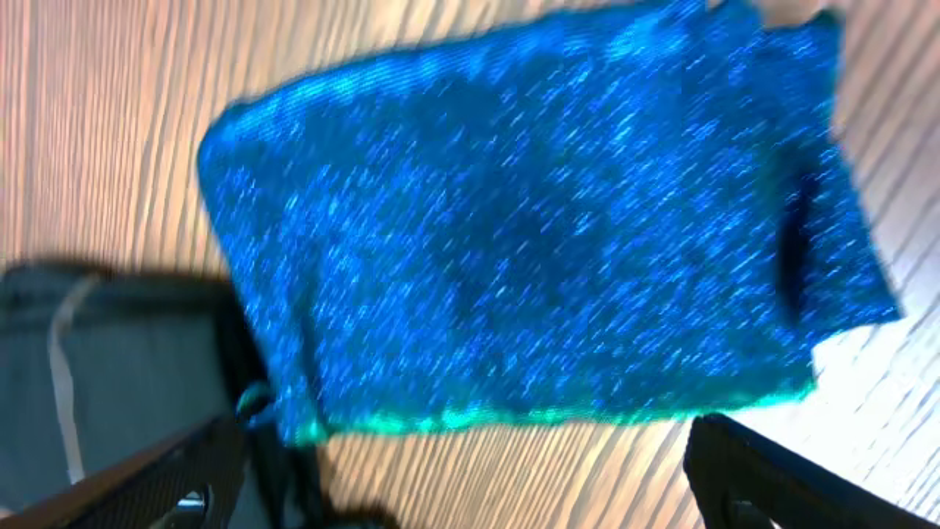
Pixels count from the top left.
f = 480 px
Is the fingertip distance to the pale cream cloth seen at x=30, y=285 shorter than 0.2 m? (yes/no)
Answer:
not visible
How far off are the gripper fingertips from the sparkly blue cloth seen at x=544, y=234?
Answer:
0.117 m
